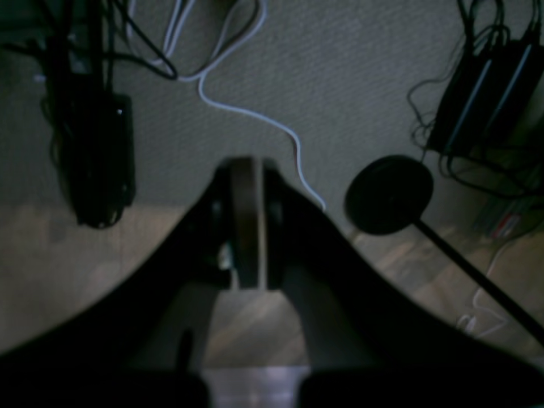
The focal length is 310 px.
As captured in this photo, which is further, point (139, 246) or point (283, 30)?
point (139, 246)

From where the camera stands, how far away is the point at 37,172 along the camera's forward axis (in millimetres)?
571

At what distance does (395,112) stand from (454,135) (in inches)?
5.60

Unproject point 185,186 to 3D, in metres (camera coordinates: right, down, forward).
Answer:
(-0.181, -0.037, 0.637)

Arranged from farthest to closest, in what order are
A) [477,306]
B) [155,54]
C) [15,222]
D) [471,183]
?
[477,306]
[471,183]
[15,222]
[155,54]

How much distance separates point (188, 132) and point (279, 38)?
230 millimetres

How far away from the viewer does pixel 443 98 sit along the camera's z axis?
2.154 feet

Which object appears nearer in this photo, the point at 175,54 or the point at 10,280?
the point at 175,54

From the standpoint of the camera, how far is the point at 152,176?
610 millimetres

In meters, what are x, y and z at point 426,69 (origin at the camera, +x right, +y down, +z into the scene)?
(0.299, -0.260, 0.616)

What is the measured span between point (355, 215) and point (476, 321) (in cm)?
74.1

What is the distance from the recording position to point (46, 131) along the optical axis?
21.25 inches

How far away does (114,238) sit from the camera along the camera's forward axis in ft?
2.21

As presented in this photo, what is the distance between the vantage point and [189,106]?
1.827 feet

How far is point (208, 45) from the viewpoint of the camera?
513 mm

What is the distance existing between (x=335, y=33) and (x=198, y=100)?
0.27m

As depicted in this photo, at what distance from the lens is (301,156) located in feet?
2.15

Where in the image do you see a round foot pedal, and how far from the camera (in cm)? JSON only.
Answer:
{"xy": [389, 194], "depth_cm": 73.8}
